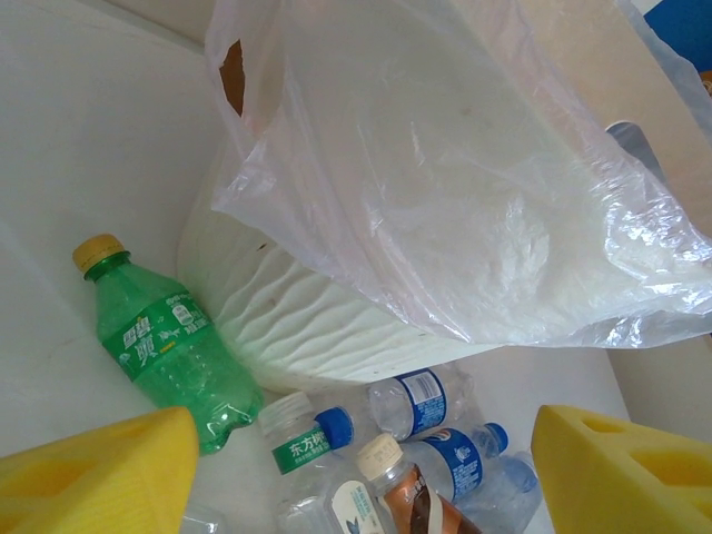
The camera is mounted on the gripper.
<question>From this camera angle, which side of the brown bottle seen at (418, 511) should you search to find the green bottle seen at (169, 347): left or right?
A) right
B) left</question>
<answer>B) left</answer>
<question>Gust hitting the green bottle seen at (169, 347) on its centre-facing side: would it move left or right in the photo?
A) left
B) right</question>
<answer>A) left</answer>
